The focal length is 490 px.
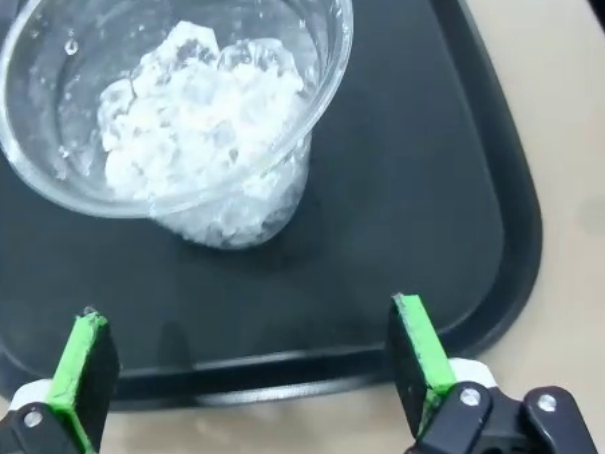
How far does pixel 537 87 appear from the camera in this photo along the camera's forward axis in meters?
0.216

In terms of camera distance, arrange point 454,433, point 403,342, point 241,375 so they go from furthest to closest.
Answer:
point 241,375 > point 403,342 > point 454,433

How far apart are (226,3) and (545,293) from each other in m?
0.162

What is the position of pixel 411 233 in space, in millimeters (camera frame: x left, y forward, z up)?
(-44, 193, -3)

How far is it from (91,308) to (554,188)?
207mm

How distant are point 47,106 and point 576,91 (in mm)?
234

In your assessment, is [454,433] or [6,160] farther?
[6,160]

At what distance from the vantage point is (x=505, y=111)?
7.97 inches

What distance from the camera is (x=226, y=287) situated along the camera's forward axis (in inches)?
7.50

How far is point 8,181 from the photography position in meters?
0.217

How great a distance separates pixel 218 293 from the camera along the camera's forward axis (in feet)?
0.622

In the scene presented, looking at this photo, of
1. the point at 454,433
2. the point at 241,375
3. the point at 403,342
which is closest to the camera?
the point at 454,433

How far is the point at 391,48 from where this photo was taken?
225 mm

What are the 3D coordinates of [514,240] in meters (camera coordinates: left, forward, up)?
(-0.088, 0.188, -0.006)

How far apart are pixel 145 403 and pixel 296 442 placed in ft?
0.201

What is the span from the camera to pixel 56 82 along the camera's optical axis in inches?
5.09

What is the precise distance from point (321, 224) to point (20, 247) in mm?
141

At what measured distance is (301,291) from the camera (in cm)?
18.9

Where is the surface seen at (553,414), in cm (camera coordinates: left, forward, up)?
(-5.1, 8.4, -3.8)

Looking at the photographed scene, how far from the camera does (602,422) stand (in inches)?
6.27

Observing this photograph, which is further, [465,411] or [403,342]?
[403,342]

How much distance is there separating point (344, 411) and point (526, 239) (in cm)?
10.1

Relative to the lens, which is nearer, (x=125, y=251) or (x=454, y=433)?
(x=454, y=433)
